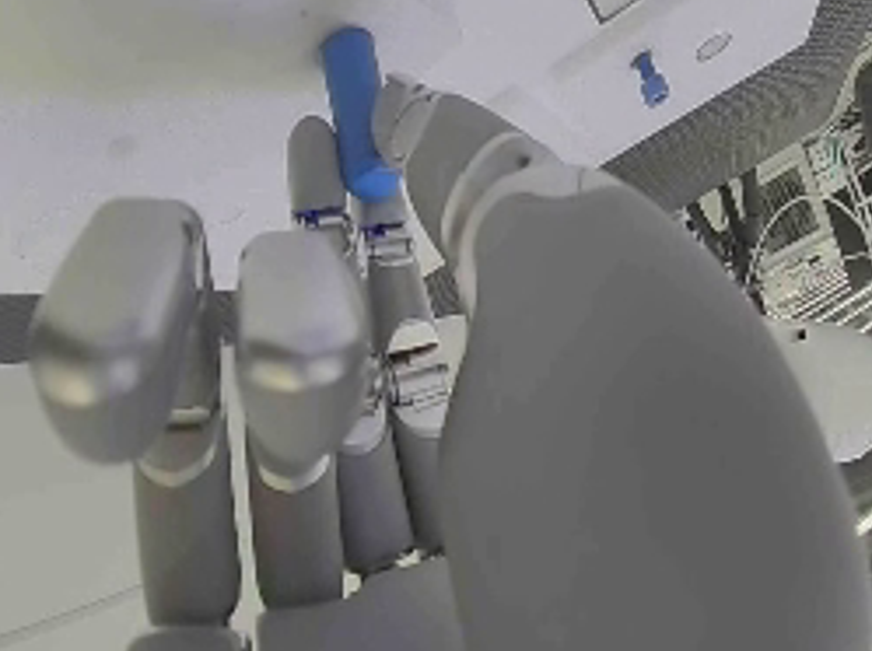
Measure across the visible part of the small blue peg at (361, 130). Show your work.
Real size: about 4.6 cm
Edge pixels: (342, 30), (376, 202)
Apparent size = sqrt((376 - 342)^2 + (202 - 30)^2) = 175 px
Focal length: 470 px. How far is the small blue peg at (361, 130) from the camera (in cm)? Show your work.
Distance from the camera = focal length * real size / apparent size = 470 * 4.6 / 175 = 12.4 cm
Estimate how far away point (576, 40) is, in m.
0.192
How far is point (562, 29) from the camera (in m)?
0.183
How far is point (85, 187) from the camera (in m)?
0.133
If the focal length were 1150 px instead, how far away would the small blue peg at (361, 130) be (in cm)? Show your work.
Distance from the camera = focal length * real size / apparent size = 1150 * 4.6 / 175 = 30.2 cm
